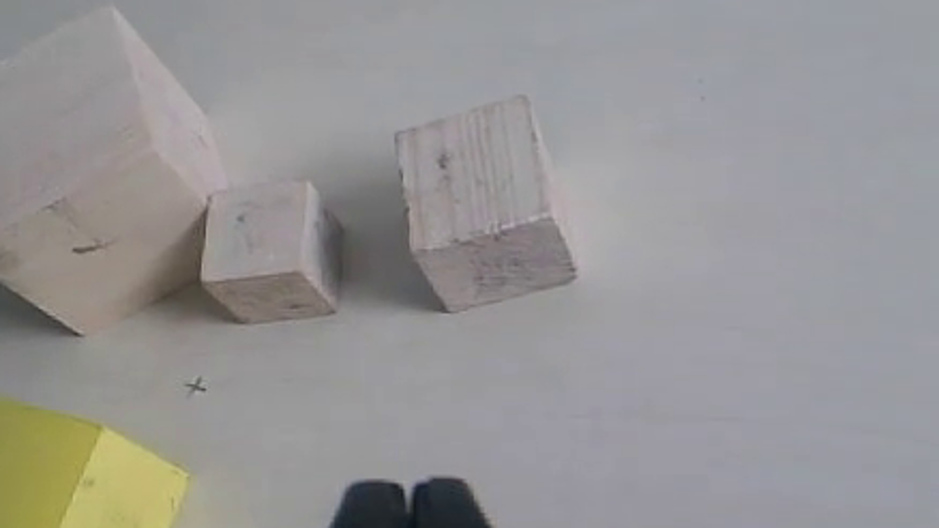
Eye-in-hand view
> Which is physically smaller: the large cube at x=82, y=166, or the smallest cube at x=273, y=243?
smallest cube
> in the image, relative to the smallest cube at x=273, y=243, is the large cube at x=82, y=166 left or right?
left
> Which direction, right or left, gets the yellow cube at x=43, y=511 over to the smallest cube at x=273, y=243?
right
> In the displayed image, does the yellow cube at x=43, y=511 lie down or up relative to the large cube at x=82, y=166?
down
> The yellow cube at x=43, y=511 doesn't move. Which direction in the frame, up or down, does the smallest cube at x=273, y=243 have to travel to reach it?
down
